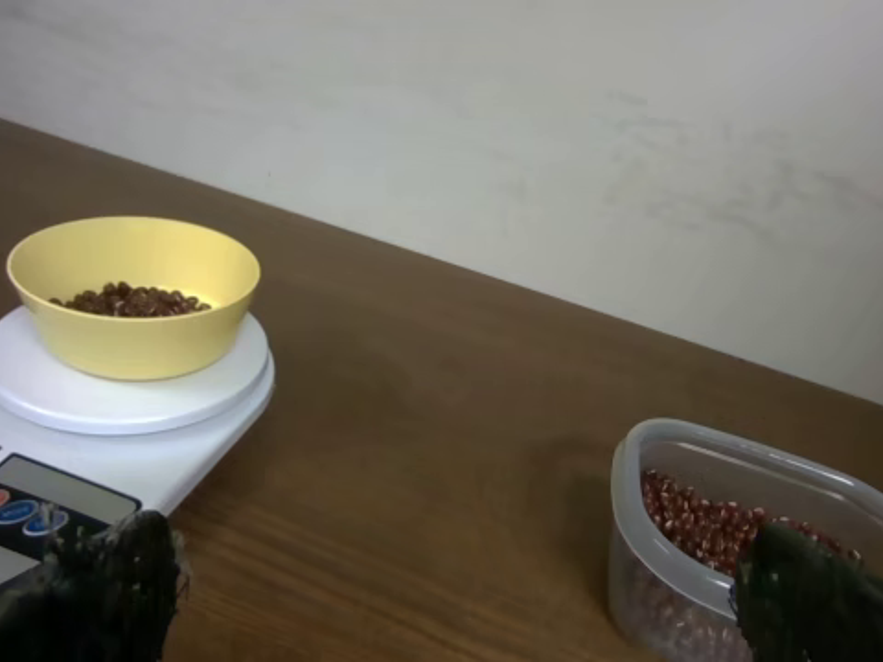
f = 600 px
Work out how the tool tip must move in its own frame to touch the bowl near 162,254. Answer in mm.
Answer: Left: 191 millimetres; down: 40 millimetres; forward: 284 millimetres.
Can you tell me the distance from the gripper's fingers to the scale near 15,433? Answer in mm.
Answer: 282 millimetres.
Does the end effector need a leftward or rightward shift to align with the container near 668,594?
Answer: Right.
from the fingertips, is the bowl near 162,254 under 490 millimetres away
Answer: Yes.
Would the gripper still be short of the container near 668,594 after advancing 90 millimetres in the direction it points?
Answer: Yes.
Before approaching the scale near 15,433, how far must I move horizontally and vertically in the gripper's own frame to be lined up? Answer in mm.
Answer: Left: 214 millimetres; down: 90 millimetres.
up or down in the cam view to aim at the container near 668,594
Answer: Down.
